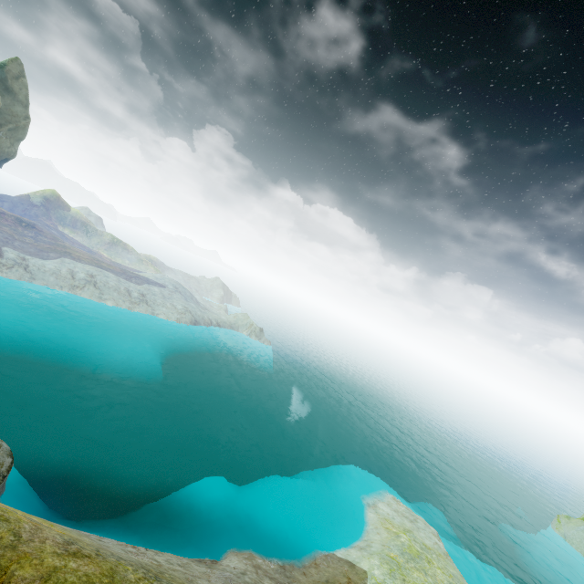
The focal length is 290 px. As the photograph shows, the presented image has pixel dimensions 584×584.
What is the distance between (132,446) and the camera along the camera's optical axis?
3178cm

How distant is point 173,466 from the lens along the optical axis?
32.0 m

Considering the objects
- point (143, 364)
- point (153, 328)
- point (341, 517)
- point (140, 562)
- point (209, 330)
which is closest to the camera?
point (140, 562)

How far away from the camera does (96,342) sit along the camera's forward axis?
109ft

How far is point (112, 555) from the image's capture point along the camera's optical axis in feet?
25.4

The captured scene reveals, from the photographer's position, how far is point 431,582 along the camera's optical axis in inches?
662

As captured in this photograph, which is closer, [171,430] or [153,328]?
[171,430]

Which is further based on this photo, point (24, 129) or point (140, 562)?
point (24, 129)

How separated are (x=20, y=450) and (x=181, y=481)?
47.8ft

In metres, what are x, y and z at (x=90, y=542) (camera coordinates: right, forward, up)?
(-5.88, 8.53, -7.32)

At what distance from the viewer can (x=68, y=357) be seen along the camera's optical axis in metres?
31.2

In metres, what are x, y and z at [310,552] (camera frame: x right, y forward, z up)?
(1.07, 16.72, -14.92)

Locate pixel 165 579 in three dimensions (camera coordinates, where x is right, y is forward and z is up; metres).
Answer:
(-3.29, 7.61, -7.50)

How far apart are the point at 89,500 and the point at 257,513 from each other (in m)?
16.2

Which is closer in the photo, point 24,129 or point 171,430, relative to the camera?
point 171,430

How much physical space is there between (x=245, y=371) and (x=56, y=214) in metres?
51.9

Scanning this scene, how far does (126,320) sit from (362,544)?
38.1 m

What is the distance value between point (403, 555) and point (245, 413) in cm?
3526

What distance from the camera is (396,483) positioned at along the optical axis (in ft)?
169

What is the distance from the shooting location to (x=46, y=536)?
6.36 m

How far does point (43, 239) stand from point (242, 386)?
41.3m

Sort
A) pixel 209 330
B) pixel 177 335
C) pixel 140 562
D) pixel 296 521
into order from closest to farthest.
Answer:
pixel 140 562 → pixel 296 521 → pixel 177 335 → pixel 209 330

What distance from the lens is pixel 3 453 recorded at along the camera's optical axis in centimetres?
1251
